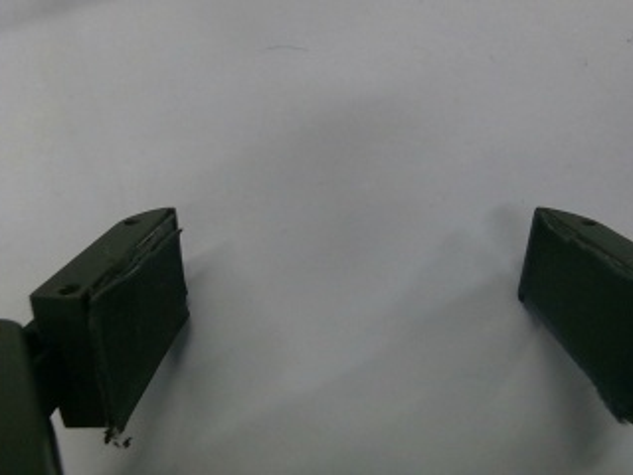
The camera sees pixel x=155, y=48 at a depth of 14.4 centimetres.
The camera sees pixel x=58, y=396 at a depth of 6.4 centimetres.
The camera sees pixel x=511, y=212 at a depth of 11.5 centimetres.
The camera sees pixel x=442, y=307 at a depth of 10.5 centimetres.
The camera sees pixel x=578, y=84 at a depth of 13.4 centimetres.
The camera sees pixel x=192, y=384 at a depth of 9.9 centimetres.
